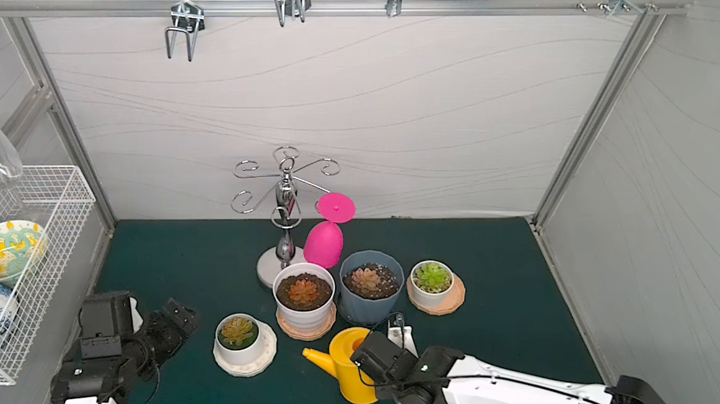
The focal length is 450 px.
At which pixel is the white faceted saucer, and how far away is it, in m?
(268, 352), 0.983 m
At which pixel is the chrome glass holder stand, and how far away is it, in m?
(284, 187), 0.910 m
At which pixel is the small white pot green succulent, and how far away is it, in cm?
(431, 279), 98.3 cm
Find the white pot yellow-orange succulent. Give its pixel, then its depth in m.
(239, 336), 0.921 m
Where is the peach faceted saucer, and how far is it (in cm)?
(456, 296), 107.9 cm
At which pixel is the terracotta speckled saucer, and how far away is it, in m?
(301, 336), 0.998 m
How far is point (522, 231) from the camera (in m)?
1.24
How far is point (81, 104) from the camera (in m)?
1.00
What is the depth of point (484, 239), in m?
1.23
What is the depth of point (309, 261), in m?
1.00
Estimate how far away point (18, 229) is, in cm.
71.6
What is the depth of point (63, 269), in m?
0.72
